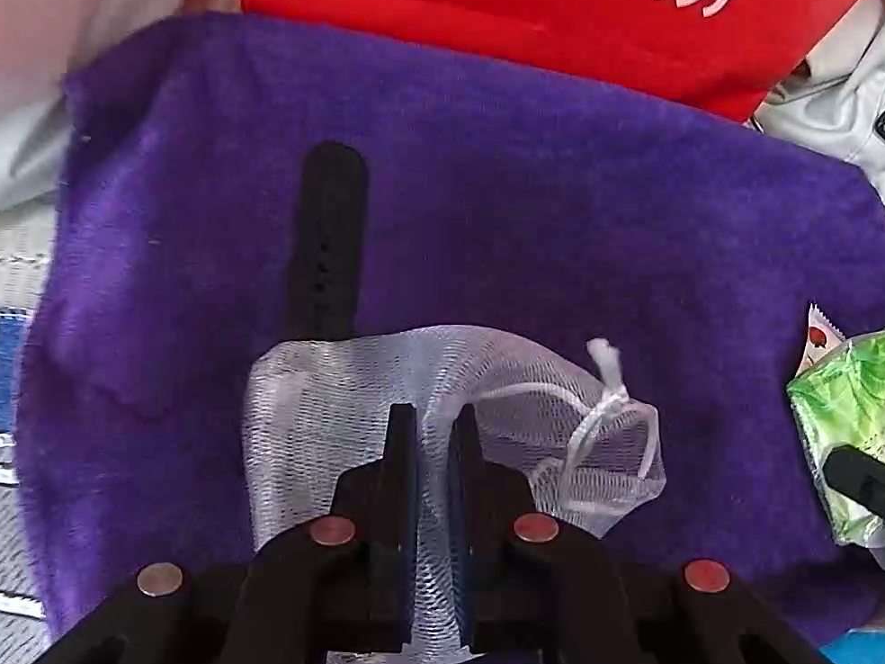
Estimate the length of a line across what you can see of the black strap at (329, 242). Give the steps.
True size ≈ 2.2 cm
Edges: (293, 239), (362, 245)
Size in the image = √((362 − 293)² + (245 − 239)²) = 69 px
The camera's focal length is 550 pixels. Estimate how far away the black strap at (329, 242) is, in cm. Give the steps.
Depth = focal length × true size / size in the image = 550 × 2.2 / 69 = 17.5 cm
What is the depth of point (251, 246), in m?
0.152
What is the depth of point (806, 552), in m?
0.167
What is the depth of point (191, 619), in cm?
6.2
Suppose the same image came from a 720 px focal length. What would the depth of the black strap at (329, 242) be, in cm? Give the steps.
Depth = focal length × true size / size in the image = 720 × 2.2 / 69 = 23.0 cm
